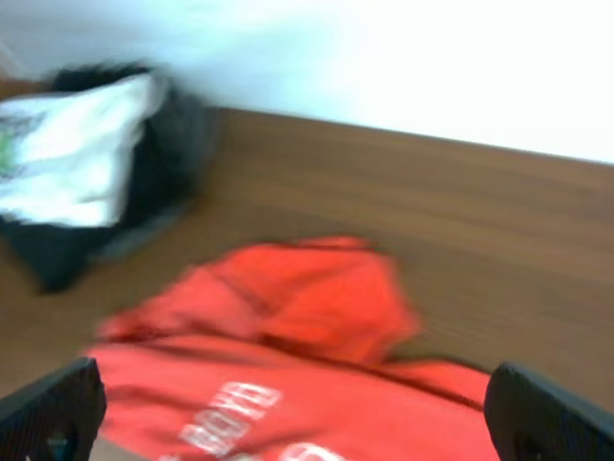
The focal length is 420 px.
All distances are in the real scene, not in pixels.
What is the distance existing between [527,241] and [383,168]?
189 millimetres

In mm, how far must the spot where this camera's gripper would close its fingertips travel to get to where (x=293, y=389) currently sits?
362

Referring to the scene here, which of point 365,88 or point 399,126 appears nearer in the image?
point 365,88

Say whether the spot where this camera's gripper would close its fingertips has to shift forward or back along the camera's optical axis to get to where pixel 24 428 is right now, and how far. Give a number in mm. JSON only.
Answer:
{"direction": "back", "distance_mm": 28}

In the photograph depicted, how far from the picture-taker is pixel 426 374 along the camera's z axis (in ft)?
1.36

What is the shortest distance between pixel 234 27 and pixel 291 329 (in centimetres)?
37.3

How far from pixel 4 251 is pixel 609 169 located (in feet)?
2.67

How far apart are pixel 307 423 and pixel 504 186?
34.9cm

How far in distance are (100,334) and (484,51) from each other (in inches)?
21.34

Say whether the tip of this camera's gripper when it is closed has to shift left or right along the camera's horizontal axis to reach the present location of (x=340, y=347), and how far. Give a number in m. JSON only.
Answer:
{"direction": "right", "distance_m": 0.039}

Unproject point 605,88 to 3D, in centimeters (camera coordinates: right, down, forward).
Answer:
(29.3, -13.9, 41.2)

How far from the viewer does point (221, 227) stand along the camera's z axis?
54.8 centimetres

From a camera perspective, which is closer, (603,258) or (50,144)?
(603,258)

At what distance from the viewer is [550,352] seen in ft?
1.33

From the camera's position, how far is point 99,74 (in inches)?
23.87

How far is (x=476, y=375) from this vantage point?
0.41 metres

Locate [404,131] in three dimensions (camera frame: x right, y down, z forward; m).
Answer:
(0.132, -0.134, 0.563)

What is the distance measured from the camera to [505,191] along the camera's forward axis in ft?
1.62

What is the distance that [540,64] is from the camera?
414 mm

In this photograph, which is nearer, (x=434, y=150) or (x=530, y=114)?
(x=530, y=114)

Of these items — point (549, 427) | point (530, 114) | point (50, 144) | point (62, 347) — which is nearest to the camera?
point (549, 427)

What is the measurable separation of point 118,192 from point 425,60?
0.39 metres

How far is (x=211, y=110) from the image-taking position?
2.052 feet

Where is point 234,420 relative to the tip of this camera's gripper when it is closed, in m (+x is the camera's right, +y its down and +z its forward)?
(-0.072, 0.162, 0.331)

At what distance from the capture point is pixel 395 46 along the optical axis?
45.5 cm

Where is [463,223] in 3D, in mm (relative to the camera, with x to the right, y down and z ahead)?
(181, -8, 486)

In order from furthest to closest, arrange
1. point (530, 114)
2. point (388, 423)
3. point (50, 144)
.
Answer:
point (50, 144)
point (530, 114)
point (388, 423)
